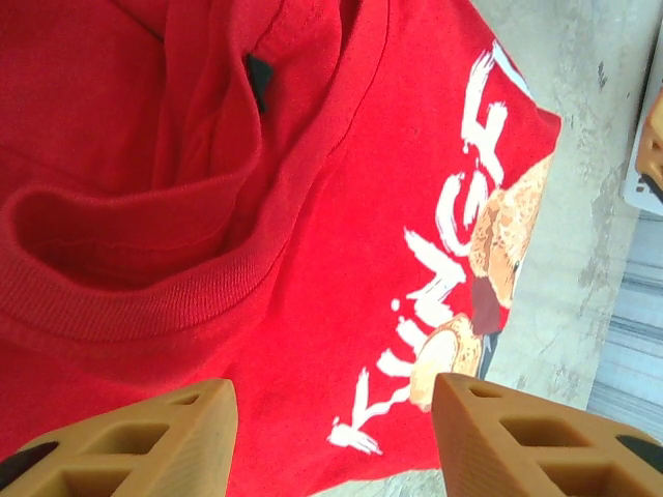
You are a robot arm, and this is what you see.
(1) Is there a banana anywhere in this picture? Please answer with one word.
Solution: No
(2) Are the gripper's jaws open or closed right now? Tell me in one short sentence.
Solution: The gripper is open.
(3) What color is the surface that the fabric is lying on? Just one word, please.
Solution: Gray
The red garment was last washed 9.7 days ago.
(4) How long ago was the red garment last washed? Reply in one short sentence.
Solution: It was last washed 9.7 days ago.
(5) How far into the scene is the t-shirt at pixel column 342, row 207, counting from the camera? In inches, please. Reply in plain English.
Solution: The t-shirt at pixel column 342, row 207 is at a depth of 6.4 in.
